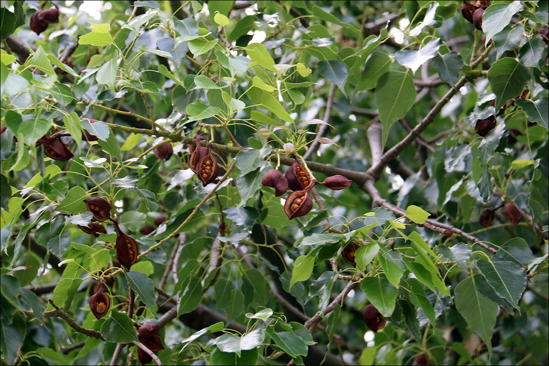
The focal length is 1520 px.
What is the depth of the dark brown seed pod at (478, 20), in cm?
213.4
